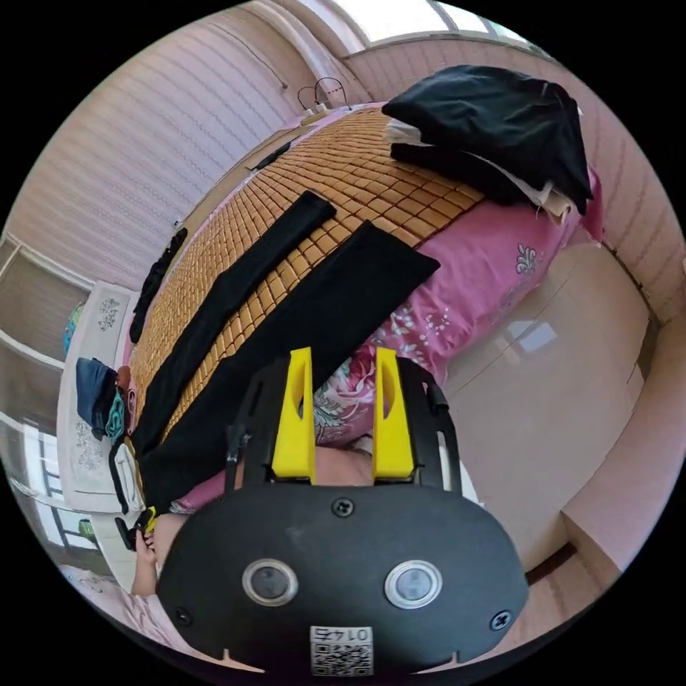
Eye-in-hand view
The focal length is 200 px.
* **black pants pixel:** (286, 321)
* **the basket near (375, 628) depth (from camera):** No basket in view.
